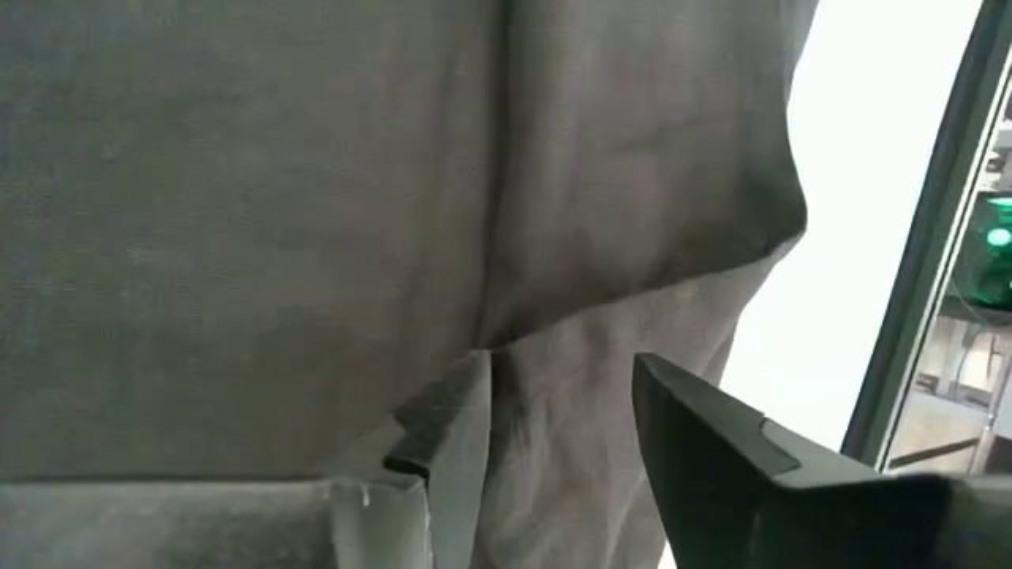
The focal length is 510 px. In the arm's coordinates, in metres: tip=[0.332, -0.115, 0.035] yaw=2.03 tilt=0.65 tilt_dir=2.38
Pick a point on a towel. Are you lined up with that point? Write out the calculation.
Towel: at (522, 334)
Spot straight below the gripper: (523, 359)
Offset right in the image ≈ 0.000 m
Offset up in the image ≈ 0.005 m
Image right, in the arm's axes = (cos(yaw), sin(yaw)) = (cos(2.03), sin(2.03)) = (-0.443, 0.896)
Image up, in the arm's axes = (-sin(yaw), cos(yaw)) = (-0.896, -0.443)
Move = offset right · image right + offset up · image up = 0.000 · (-0.443, 0.896) + 0.005 · (-0.896, -0.443) = (-0.004, -0.002) m
New position = tip + move = (0.332, -0.115) + (-0.004, -0.002) = (0.328, -0.117) m
Distance to move = √((-0.004)² + (-0.002)²) = 0.004 m
Lined up (within 0.02 m)? 0.004 < 0.02, so yes
